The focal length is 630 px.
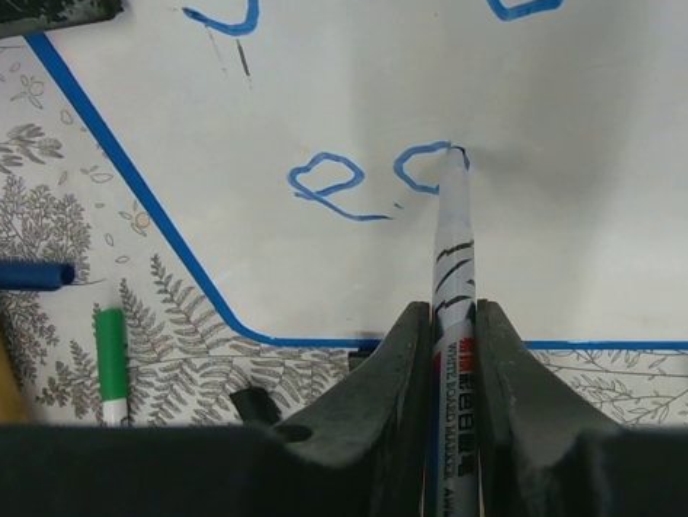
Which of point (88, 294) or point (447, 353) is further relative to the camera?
point (88, 294)

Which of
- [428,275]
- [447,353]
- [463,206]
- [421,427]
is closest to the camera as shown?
[421,427]

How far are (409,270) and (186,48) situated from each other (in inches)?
4.05

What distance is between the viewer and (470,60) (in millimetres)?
147

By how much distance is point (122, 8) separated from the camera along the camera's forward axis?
0.156m

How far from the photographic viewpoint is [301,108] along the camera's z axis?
0.172m

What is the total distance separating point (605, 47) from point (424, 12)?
0.043 m

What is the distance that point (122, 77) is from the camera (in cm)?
17.7

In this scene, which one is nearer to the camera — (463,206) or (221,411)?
(463,206)

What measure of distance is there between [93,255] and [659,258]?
26.4 cm

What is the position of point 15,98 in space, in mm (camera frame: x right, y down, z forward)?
(-168, -84, 357)

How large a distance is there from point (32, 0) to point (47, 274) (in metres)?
0.200

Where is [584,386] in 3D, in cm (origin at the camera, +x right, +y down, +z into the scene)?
(10.4, 5.6, 26.2)

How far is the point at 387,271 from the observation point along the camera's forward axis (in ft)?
0.742

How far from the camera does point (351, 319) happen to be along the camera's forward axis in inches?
10.14

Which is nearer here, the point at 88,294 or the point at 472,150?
the point at 472,150

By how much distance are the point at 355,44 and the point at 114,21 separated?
5.9 cm

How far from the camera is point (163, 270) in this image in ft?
1.058

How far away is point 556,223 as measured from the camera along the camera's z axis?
0.189 m

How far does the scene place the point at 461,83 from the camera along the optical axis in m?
0.154

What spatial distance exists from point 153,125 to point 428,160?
79mm

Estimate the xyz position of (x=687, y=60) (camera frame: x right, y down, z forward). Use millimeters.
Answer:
(79, -46, 133)

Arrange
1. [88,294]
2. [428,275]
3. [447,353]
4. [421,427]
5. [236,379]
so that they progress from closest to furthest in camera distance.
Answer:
1. [421,427]
2. [447,353]
3. [428,275]
4. [236,379]
5. [88,294]
